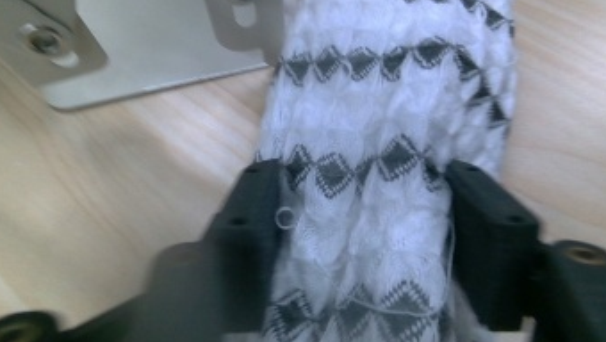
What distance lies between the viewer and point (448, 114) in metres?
0.094

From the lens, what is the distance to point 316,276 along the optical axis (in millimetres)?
83

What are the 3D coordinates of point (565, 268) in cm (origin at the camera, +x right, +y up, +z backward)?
(4.2, -1.6, -6.0)

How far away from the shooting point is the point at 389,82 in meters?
0.098

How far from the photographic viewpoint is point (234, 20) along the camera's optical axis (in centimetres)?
11.6

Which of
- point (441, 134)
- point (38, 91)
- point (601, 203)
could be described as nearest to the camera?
point (441, 134)

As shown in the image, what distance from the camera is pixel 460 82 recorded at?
9.8 cm

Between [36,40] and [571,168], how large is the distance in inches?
6.38

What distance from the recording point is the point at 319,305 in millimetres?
81

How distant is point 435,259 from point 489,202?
1.6cm

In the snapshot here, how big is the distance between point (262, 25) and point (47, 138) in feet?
0.267

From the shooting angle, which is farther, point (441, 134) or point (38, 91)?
point (38, 91)

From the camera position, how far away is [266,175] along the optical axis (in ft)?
0.293

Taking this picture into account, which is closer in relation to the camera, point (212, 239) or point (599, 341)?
point (599, 341)

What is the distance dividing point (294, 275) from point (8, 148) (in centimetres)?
11.1

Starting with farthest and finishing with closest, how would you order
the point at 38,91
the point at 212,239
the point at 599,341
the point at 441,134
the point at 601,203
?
1. the point at 38,91
2. the point at 601,203
3. the point at 441,134
4. the point at 212,239
5. the point at 599,341

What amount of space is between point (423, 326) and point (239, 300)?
3.6 centimetres

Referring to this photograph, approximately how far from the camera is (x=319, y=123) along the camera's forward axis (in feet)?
0.321

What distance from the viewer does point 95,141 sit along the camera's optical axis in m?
0.132

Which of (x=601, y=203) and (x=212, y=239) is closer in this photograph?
(x=212, y=239)

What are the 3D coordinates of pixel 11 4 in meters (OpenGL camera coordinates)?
(-0.065, 0.037, -0.089)

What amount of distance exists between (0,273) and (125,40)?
0.288ft

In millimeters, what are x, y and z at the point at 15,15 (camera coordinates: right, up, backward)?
(-66, 36, -91)
